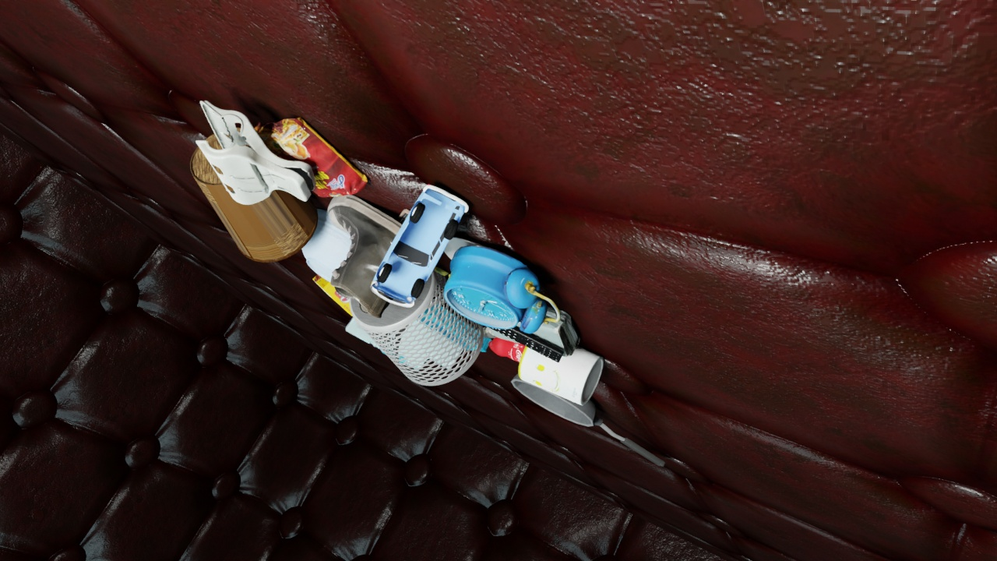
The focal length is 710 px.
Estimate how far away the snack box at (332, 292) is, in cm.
140.0
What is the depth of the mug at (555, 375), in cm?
108.7
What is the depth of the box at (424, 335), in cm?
134.1
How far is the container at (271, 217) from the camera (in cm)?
103.0
